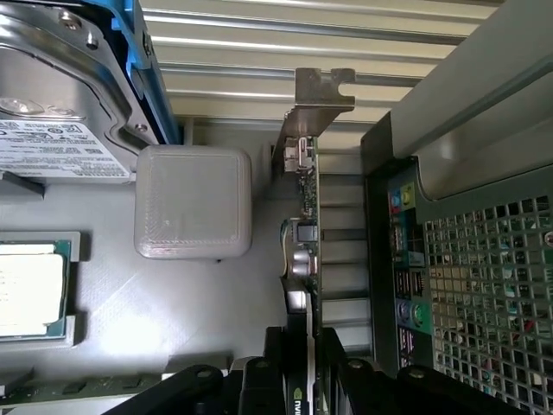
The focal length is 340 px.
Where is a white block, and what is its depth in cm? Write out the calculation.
Location: (192, 200)
Edge pixels: (135, 202), (251, 202)
Size in pixels = 251 - 135 = 116 px
True size ~ 2.8 cm
Depth = focal length * true size / size in pixels = 340 * 2.8 / 116 = 8.2 cm
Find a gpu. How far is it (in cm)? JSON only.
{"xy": [303, 233], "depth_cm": 13.6}
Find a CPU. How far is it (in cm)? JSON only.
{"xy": [26, 290], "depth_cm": 18.3}
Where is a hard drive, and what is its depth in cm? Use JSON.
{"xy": [52, 130], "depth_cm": 12.7}
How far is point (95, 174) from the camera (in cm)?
18.4
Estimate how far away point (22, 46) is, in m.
0.082
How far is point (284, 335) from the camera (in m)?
0.128
